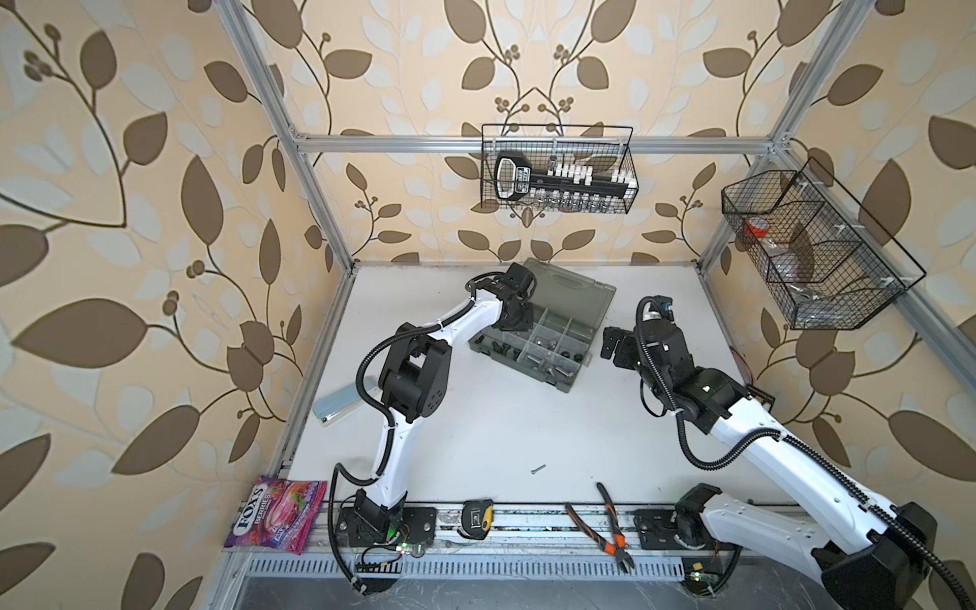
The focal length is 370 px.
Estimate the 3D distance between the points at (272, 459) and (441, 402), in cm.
56.5
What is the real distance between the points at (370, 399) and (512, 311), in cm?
33.3
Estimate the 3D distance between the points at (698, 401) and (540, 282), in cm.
70.6
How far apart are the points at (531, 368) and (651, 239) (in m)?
0.585
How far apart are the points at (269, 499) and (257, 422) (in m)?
0.171
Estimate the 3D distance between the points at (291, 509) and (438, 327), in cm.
52.4
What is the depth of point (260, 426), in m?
0.844
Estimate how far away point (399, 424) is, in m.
0.593
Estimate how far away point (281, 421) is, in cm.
92.7
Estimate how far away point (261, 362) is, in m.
0.845
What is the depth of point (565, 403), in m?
0.933
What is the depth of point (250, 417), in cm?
81.3
